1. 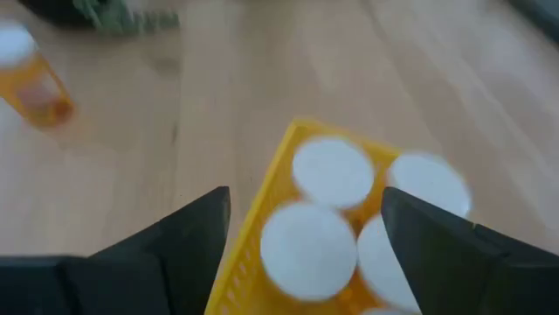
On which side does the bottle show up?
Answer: left
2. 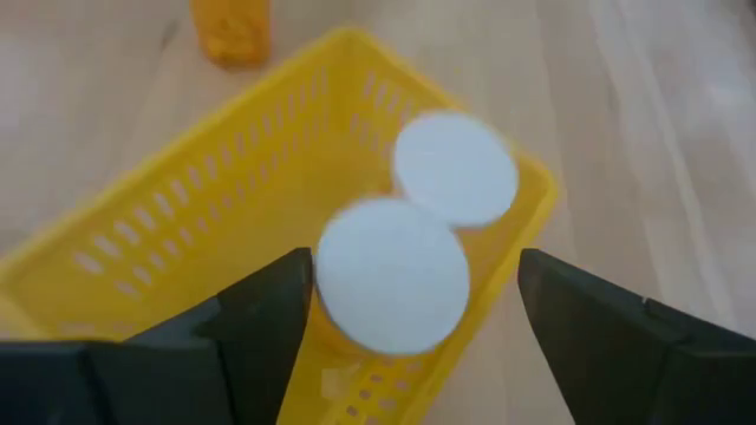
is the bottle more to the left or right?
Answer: left
